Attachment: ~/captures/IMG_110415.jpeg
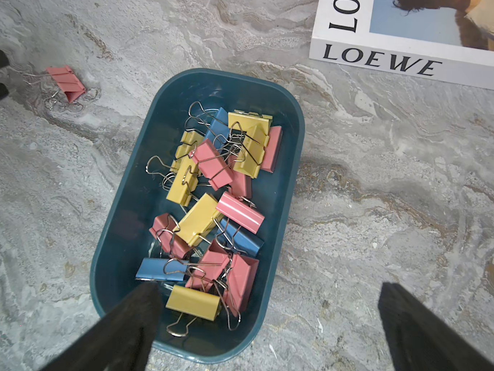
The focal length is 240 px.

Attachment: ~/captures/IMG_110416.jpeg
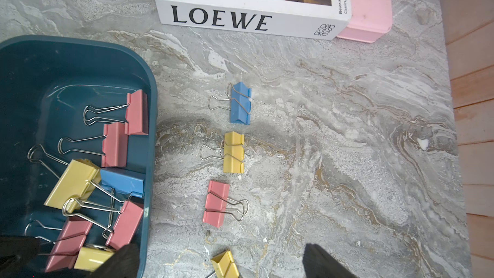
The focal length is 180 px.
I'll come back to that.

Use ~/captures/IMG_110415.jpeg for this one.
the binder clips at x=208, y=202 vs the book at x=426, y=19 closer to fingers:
The binder clips
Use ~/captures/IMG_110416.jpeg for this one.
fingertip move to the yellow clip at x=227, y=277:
0.005 m to the right; 0.141 m down; 0.072 m forward
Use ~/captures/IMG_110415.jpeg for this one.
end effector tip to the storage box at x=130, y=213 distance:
0.215 m
